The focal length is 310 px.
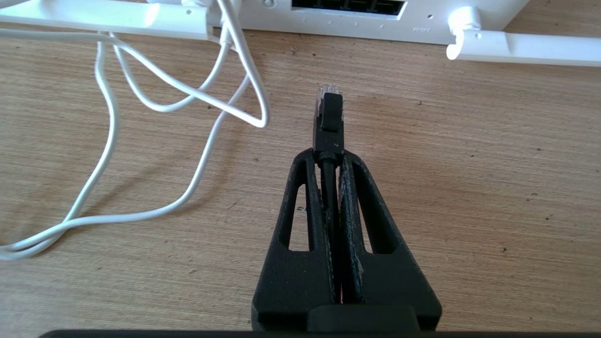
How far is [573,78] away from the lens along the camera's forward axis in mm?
168

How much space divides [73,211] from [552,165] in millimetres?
222

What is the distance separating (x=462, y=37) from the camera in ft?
0.456

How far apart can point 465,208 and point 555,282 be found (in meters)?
0.047

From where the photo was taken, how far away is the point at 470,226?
0.138m

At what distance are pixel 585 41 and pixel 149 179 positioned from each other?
0.215 m

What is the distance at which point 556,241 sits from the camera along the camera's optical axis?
0.449ft

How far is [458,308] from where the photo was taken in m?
0.126

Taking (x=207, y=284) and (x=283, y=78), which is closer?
(x=207, y=284)

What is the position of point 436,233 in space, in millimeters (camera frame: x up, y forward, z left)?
(-27, 137, -61)

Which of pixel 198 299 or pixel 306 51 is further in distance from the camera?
pixel 306 51

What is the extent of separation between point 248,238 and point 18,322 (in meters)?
0.093

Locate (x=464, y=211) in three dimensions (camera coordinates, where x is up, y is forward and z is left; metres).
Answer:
(-0.018, 0.141, -0.076)

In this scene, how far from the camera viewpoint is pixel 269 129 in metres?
0.146

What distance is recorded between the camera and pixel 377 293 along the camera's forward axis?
7.0 cm

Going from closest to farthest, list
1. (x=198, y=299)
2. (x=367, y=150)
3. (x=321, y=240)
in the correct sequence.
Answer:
(x=321, y=240) < (x=198, y=299) < (x=367, y=150)

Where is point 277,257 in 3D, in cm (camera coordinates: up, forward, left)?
(-2.2, 7.8, 0.6)

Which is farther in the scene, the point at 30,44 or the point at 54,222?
the point at 30,44

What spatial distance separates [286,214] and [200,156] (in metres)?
0.066

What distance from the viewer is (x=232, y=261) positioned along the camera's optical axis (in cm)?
12.6

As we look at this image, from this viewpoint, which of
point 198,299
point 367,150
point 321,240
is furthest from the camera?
point 367,150

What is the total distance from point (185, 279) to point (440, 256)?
4.27 inches

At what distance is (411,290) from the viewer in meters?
0.071
